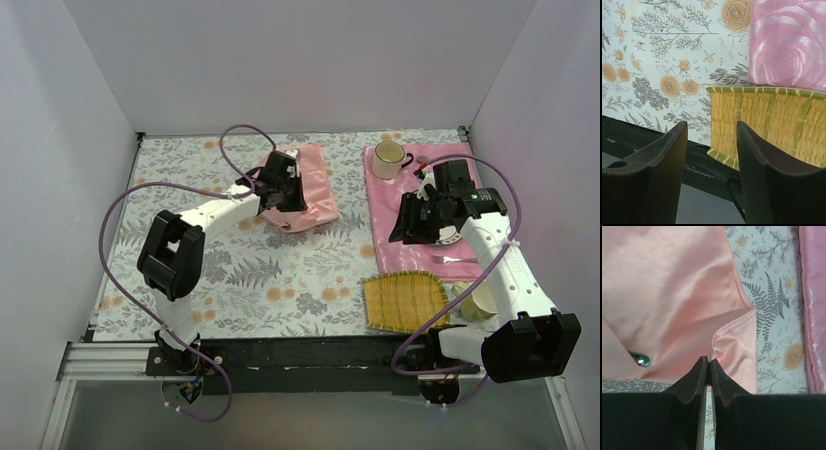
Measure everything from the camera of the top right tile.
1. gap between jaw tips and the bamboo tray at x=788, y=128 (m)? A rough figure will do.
Roughly 0.19 m
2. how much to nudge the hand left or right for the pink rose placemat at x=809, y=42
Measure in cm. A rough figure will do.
Right: 11 cm
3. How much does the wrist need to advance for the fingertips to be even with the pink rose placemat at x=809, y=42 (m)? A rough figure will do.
Roughly 0.12 m
